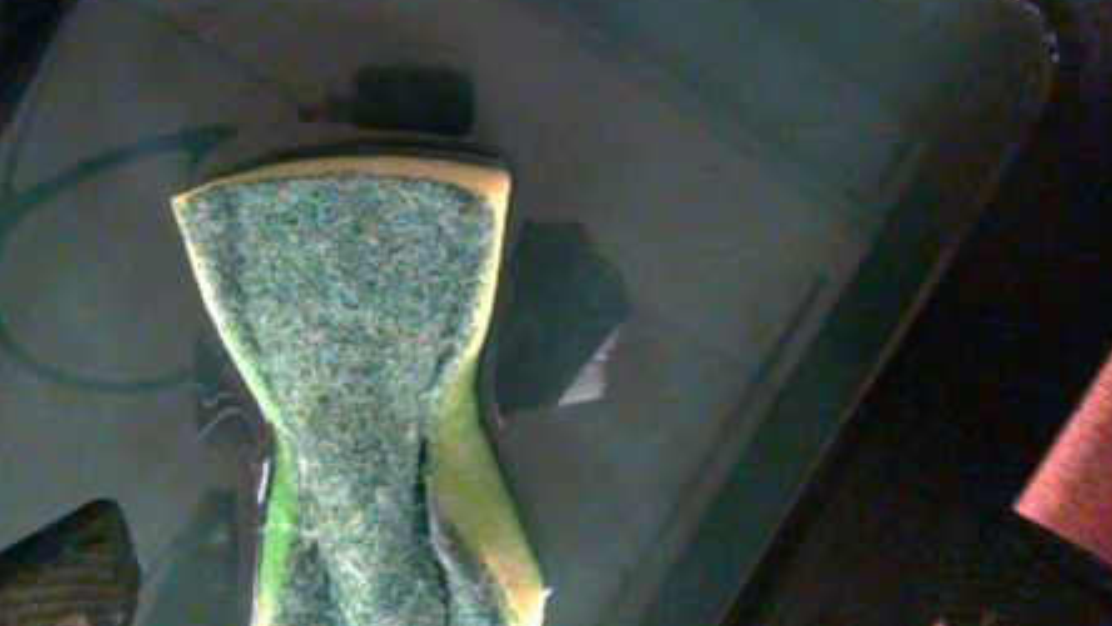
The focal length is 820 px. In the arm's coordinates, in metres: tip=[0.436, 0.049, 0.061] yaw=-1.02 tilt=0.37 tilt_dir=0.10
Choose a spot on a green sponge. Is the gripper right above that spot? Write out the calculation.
Green sponge: at (364, 404)
Where the gripper would land: (486, 403)
Error right in the picture: about -0.021 m
Error up in the picture: about 0.006 m
Picture right, in the arm's axes = (cos(yaw), sin(yaw)) = (cos(-1.02), sin(-1.02)) = (0.523, -0.852)
Picture up, in the arm's axes = (-sin(yaw), cos(yaw)) = (0.852, 0.523)
Move = error right * picture right + error up * picture up = -0.021 * (0.523, -0.852) + 0.006 * (0.852, 0.523) = (-0.006, 0.021) m
New position = tip + move = (0.436, 0.049) + (-0.006, 0.021) = (0.430, 0.070) m
Length of the move = sqrt((-0.006)^2 + 0.021^2) = 0.022 m
Lined up (within 0.02 m)? 0.022 >= 0.02, so no
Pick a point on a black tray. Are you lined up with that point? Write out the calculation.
Black tray: at (1040, 103)
Where the gripper would land: (486, 403)
Error right in the picture: about 0.119 m
Error up in the picture: about 0.056 m
Picture right, in the arm's axes = (cos(yaw), sin(yaw)) = (cos(-1.02), sin(-1.02)) = (0.523, -0.852)
Picture up, in the arm's axes = (-sin(yaw), cos(yaw)) = (0.852, 0.523)
Move = error right * picture right + error up * picture up = 0.119 * (0.523, -0.852) + 0.056 * (0.852, 0.523) = (0.110, -0.072) m
New position = tip + move = (0.436, 0.049) + (0.110, -0.072) = (0.546, -0.023) m
Length of the move = sqrt(0.110^2 + (-0.072)^2) = 0.131 m
Lined up (within 0.02 m)? 0.131 >= 0.02, so no
